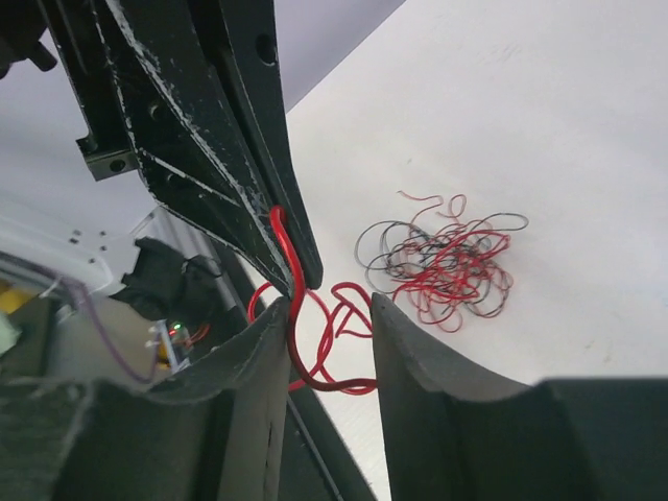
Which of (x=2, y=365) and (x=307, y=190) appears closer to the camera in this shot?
(x=307, y=190)

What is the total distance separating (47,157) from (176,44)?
688mm

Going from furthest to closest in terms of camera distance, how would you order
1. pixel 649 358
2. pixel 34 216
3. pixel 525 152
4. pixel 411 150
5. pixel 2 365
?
pixel 2 365
pixel 411 150
pixel 525 152
pixel 34 216
pixel 649 358

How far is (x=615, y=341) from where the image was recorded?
33.6cm

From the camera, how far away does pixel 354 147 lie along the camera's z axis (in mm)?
602

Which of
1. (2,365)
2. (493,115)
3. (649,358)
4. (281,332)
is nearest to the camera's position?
(281,332)

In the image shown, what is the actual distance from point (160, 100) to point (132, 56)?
16mm

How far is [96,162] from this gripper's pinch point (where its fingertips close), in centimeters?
10.6

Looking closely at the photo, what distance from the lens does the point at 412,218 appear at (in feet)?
1.618

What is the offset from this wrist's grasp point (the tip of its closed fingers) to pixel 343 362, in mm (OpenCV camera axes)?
(11, 100, 300)

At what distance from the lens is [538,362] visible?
0.357 m

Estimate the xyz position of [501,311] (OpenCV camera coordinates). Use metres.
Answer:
(0.160, 0.054, 0.392)

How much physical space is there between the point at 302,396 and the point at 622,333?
0.316m

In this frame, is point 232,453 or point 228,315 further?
point 228,315

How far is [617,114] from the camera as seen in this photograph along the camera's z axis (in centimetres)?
42.5

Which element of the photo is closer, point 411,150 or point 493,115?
point 493,115

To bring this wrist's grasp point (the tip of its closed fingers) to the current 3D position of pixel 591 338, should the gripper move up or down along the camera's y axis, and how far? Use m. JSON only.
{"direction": "down", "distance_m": 0.053}

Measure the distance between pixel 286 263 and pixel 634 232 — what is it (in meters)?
0.369

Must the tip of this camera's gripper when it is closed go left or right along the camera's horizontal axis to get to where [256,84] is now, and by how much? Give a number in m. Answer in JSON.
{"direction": "left", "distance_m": 0.024}

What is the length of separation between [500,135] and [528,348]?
258mm

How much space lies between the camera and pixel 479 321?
39.8cm

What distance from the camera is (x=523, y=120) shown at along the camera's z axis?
1.574 feet

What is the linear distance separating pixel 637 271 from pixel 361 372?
27.2 cm

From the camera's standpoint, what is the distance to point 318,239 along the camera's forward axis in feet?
1.814

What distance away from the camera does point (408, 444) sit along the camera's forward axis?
0.083 metres

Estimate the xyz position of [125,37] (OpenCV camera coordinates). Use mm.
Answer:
(-58, -61, 112)

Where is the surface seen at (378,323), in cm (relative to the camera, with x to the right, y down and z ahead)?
(1.4, 2.2, 13.1)
